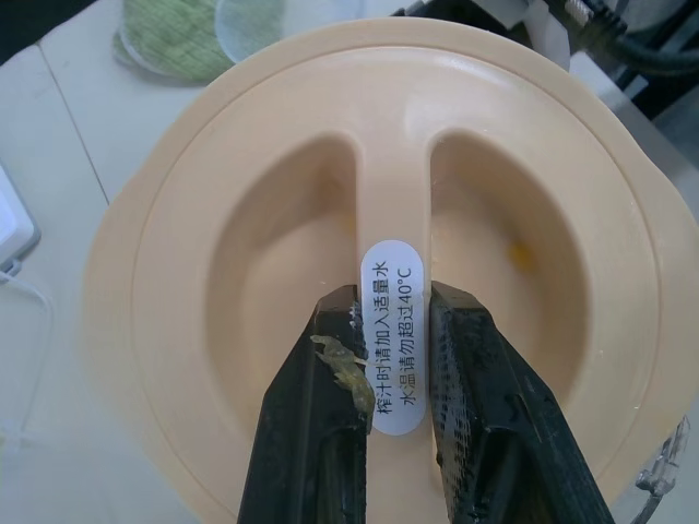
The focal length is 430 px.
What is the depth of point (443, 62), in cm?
11.1
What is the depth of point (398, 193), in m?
0.099
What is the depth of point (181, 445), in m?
0.101
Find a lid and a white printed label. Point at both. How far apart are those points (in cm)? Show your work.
Lid: pixel (430, 135), depth ≈ 10.5 cm
White printed label: pixel (391, 266), depth ≈ 9.5 cm
Offset across the image ≈ 3.4 cm
Depth offset = 10.5 − 9.5 = 1.0 cm
Distance = √(offset across the image² + depth offset²) = √(3.4² + 1.0²) = 3.5 cm
